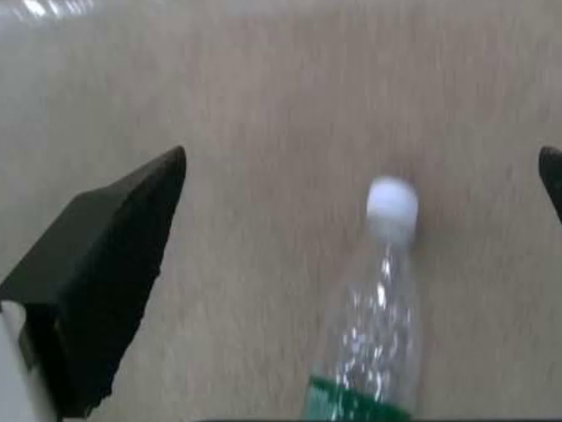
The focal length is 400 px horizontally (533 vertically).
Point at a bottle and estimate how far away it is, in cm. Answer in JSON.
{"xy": [365, 370], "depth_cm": 22.6}
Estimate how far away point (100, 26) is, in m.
0.35
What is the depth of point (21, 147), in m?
0.33
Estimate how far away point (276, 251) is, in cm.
25.8
